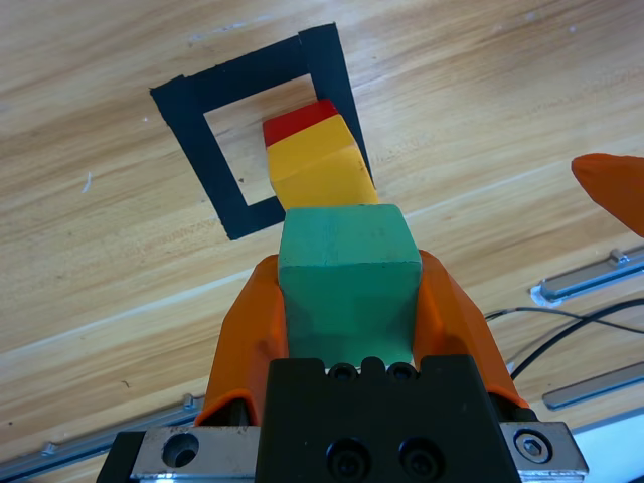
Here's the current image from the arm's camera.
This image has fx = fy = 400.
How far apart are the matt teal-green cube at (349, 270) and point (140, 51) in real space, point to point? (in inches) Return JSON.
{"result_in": 6.4}
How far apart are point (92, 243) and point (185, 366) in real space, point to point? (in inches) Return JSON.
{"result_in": 5.2}
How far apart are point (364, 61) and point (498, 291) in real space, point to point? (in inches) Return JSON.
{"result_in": 9.0}
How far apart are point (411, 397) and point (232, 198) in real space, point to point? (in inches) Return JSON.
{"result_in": 7.8}
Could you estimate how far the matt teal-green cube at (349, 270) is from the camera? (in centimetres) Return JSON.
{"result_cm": 11.8}
